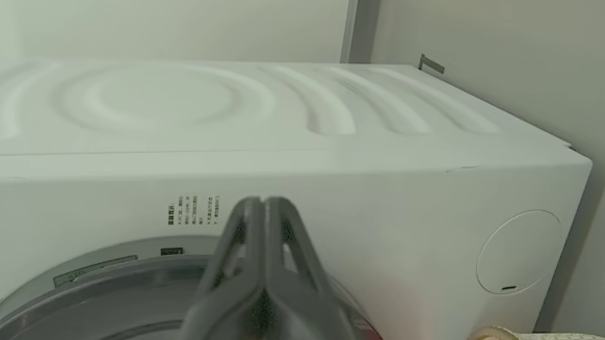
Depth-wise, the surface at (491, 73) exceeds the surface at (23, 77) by 5.7 inches.
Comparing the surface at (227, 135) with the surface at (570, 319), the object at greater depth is the surface at (570, 319).
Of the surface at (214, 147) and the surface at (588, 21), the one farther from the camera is the surface at (588, 21).
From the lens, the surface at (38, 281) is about 17.4 inches away.
